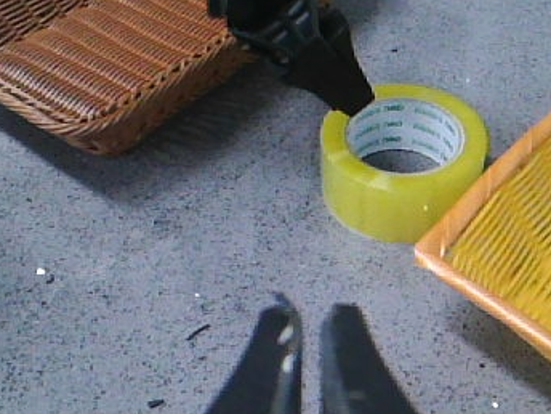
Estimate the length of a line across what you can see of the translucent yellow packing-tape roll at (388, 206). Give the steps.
Actual size ~ 11.7 cm
Opposite edges: (337, 215), (450, 95)
Size in pixels = sqrt((450 - 337)**2 + (215 - 95)**2) = 165 px
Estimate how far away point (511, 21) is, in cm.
69.8
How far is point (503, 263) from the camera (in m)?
0.462
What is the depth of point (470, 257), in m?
0.442
